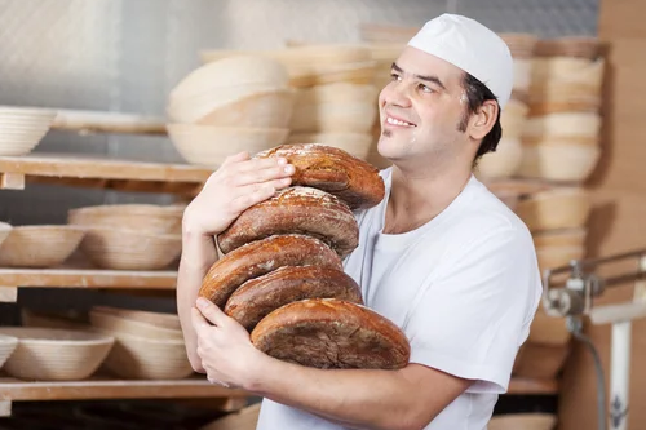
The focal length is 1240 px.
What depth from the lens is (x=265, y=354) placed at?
82.6 inches

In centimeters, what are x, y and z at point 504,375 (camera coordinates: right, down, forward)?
(34, 30, 229)

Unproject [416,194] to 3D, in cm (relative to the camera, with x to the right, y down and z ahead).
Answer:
(19, -4, 249)

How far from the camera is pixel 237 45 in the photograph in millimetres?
4845

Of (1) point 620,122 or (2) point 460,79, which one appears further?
(1) point 620,122

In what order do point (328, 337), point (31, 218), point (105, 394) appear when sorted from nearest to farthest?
point (328, 337)
point (105, 394)
point (31, 218)

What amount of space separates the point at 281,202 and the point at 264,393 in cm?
33

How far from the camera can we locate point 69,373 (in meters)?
3.65

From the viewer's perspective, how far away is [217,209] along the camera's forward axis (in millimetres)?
2218

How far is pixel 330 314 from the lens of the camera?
6.71ft

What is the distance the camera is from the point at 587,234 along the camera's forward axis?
193 inches

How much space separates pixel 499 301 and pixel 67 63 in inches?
109

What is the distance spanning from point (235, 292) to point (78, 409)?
2.68 meters

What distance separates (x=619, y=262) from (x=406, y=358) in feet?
9.30

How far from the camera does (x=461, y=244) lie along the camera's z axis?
2.33m

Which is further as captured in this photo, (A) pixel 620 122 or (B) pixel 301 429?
(A) pixel 620 122

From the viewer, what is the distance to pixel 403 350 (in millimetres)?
2147

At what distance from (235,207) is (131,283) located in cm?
161

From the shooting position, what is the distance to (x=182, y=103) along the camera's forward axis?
12.6ft

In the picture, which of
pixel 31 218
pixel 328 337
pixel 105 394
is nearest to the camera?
pixel 328 337

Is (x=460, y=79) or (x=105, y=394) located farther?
(x=105, y=394)

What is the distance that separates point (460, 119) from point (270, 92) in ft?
4.73

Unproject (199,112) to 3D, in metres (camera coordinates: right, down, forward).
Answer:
(-0.38, -0.31, 3.80)
